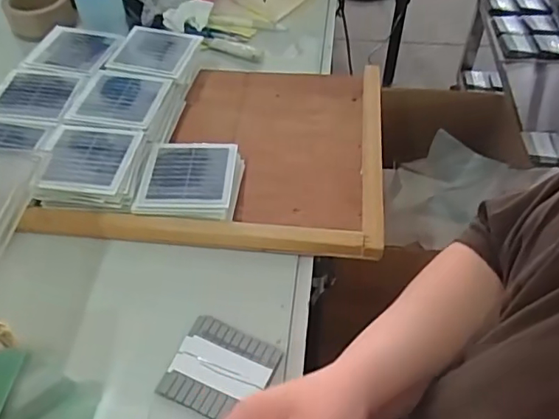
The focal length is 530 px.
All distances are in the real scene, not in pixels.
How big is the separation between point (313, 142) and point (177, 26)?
334 millimetres

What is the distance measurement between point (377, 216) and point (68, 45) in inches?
18.81

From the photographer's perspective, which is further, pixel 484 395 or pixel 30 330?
pixel 30 330

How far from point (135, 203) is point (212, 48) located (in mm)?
338

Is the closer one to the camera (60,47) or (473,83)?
(60,47)

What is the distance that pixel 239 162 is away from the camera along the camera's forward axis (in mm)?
594

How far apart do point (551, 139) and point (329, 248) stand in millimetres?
881

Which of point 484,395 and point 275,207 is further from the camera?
point 275,207

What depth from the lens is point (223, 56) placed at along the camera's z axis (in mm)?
770

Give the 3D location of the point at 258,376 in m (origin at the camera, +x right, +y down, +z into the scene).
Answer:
(-0.018, 0.140, 0.443)

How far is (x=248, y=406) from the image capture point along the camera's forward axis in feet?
1.022

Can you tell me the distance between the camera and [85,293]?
493 mm

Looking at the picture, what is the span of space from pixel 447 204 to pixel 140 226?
79.0cm

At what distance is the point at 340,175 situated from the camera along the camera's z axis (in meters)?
0.598

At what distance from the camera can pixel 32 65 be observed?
677 mm

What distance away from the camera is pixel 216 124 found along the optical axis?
671mm

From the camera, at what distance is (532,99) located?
144.6 centimetres

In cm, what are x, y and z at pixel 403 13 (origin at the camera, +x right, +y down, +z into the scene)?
(36.7, -57.8, 159.4)

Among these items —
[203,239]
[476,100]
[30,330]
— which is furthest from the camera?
[476,100]

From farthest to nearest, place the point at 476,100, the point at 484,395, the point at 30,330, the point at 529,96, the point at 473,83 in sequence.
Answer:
1. the point at 473,83
2. the point at 529,96
3. the point at 476,100
4. the point at 30,330
5. the point at 484,395

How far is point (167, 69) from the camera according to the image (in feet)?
2.210

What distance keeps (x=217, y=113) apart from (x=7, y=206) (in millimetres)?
277

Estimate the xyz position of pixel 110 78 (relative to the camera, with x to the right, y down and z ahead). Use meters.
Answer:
(-0.204, -0.158, 0.647)
